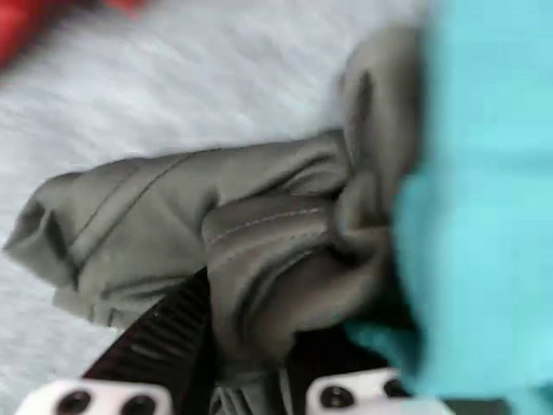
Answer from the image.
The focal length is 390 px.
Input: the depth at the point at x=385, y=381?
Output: That's 78 millimeters.
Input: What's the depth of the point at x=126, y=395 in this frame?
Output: I'd say 73 millimeters.
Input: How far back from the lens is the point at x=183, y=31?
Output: Maybe 110 millimeters.
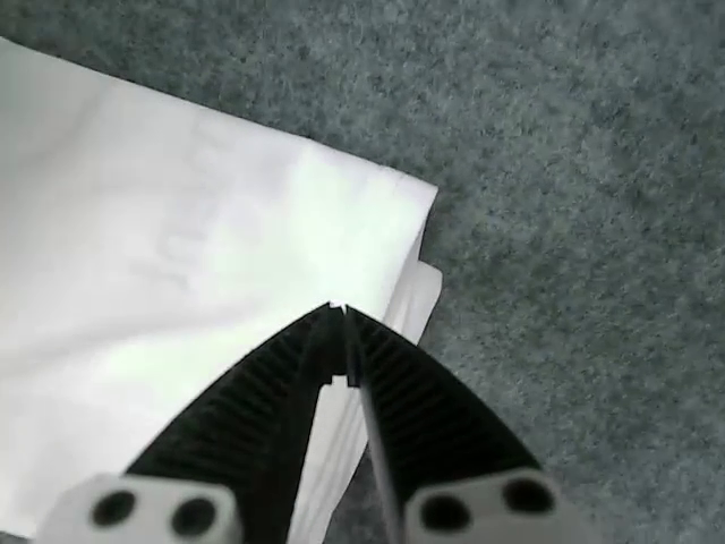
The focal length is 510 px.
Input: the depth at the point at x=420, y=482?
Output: That's 80 millimeters.
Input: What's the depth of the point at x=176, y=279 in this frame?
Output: I'd say 177 millimeters.
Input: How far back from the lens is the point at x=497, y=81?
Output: Maybe 177 millimeters.
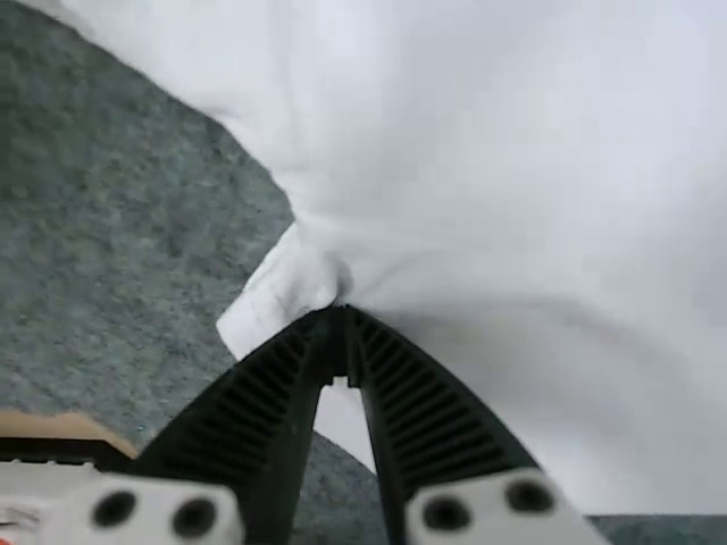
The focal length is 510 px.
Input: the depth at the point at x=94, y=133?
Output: That's 106 millimeters.
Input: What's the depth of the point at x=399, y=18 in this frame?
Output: I'd say 87 millimeters.
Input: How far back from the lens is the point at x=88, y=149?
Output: Maybe 109 millimeters.
